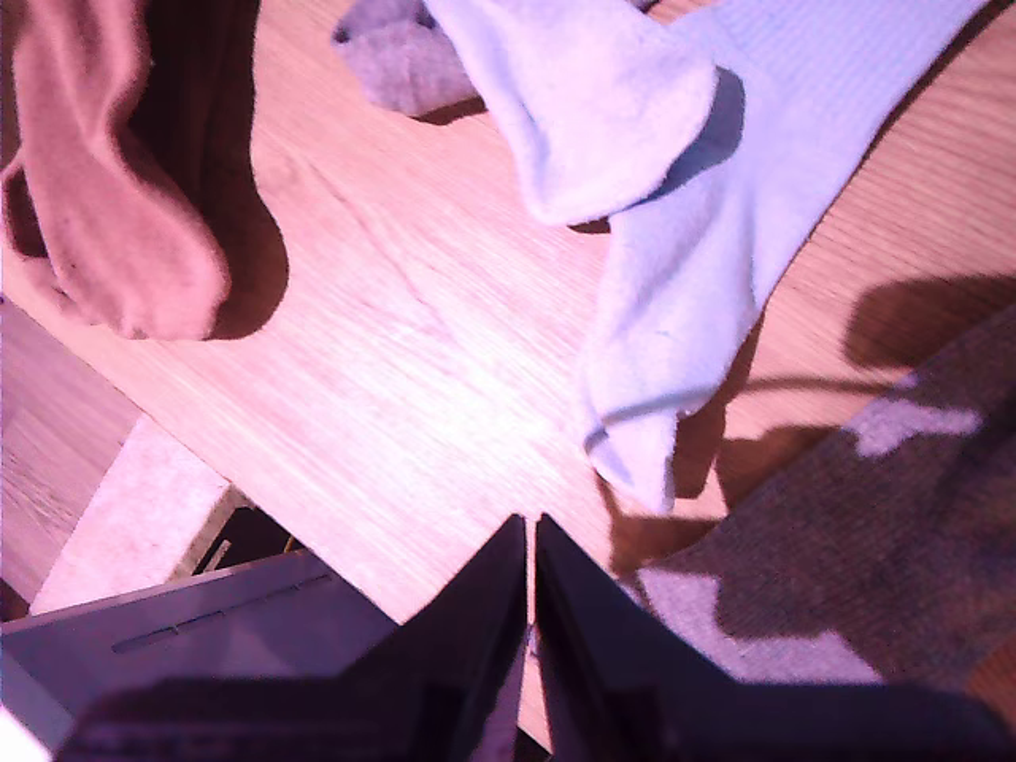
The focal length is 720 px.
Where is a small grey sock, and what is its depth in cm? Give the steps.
Location: (404, 62)
Endpoints: (362, 83), (442, 32)
Apparent size = √((442 − 362)² + (83 − 32)²) = 95 px
Physical size ≈ 3.3 cm
Depth = focal length × physical size / apparent size = 720 × 3.3 / 95 = 25.0 cm
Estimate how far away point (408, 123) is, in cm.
26.3
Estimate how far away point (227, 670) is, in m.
0.552
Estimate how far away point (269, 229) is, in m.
0.275
